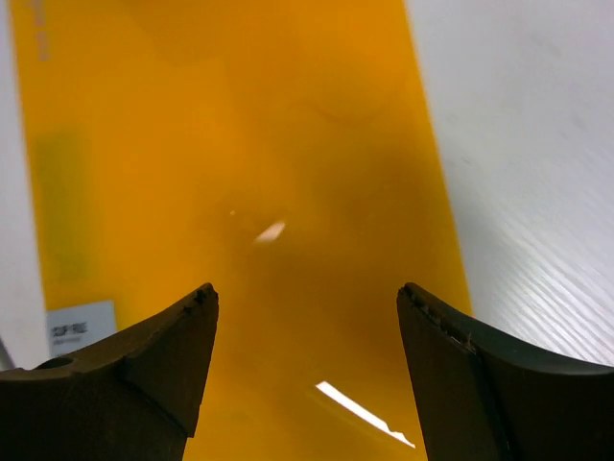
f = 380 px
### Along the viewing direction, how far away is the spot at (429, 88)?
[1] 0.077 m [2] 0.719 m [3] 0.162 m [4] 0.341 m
3

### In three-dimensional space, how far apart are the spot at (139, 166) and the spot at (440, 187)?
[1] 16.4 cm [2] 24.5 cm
1

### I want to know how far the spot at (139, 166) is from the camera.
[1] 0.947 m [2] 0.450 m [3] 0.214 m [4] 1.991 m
3

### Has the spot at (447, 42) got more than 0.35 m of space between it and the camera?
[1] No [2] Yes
1

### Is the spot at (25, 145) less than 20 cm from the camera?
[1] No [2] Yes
1

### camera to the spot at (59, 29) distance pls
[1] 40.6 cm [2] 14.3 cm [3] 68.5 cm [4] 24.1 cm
4

